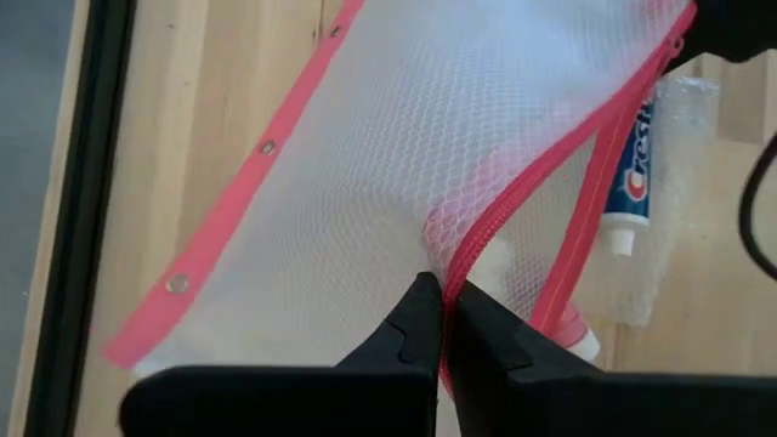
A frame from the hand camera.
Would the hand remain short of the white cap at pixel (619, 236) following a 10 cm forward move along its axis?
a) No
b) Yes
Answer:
b
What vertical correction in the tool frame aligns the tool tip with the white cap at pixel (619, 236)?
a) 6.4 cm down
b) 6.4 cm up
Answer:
a
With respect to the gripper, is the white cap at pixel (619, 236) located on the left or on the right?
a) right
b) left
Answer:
a
